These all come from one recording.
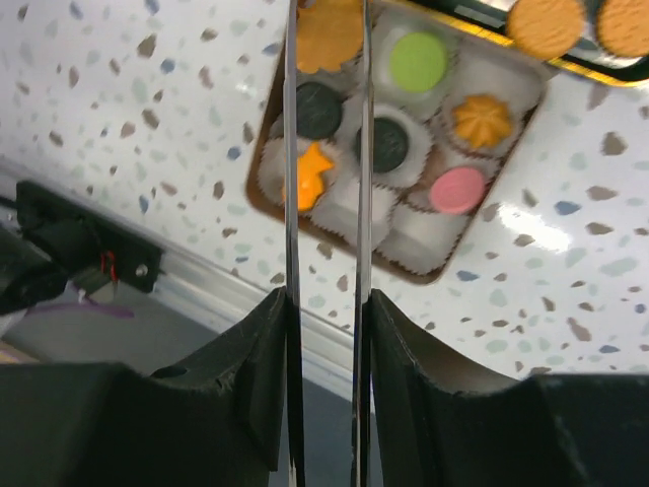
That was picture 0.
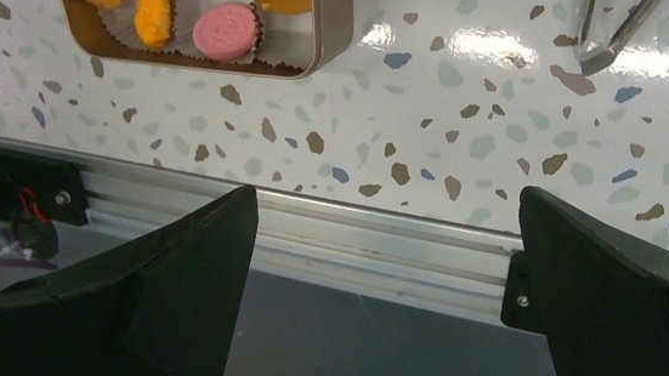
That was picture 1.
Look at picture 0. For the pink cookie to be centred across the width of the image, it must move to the left.
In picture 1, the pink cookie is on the left.
